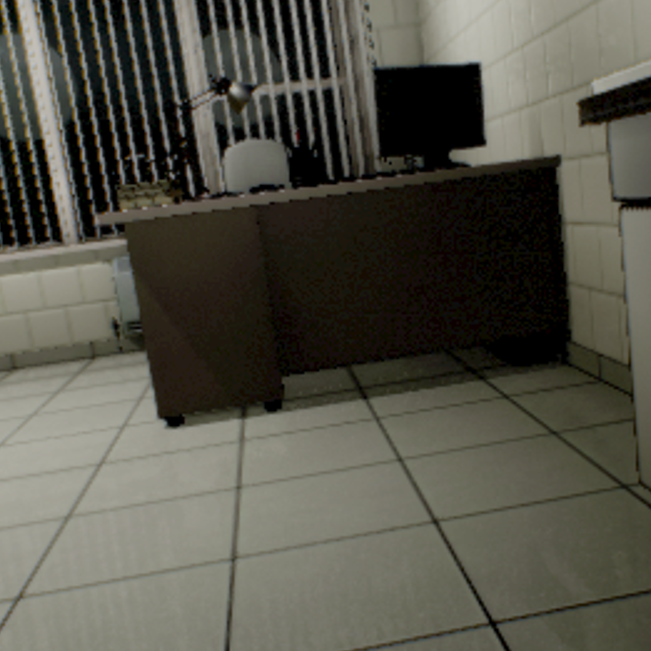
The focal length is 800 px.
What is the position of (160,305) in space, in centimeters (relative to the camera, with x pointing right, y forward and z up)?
(-63, 316, 7)

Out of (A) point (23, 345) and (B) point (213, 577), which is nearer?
(B) point (213, 577)

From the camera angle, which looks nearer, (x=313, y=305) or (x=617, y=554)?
(x=617, y=554)

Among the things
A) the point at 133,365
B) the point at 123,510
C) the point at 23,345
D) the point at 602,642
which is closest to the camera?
the point at 602,642

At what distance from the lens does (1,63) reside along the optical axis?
17.1 feet

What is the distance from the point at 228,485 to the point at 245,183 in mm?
2405

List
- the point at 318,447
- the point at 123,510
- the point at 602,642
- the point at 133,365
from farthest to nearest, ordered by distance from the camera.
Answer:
the point at 133,365, the point at 318,447, the point at 123,510, the point at 602,642

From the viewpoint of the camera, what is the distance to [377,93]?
314cm

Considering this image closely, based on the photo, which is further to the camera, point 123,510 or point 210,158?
point 210,158

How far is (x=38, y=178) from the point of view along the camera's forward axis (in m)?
5.01

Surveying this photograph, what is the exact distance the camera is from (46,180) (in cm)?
533

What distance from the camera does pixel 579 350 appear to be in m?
3.18

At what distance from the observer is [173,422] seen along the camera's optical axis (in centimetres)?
325

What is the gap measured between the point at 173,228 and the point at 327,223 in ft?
1.97

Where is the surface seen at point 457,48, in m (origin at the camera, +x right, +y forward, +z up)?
(0.74, 4.40, 1.53)

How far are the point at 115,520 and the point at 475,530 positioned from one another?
105 centimetres

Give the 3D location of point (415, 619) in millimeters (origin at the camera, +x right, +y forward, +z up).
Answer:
(178, 1535, -574)

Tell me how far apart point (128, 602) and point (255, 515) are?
475mm

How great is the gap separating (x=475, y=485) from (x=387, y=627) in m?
0.72

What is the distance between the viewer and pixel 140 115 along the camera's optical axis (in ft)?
17.4

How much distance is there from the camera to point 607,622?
142 centimetres

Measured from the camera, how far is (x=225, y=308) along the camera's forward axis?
318cm

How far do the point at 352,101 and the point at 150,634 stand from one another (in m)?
4.06
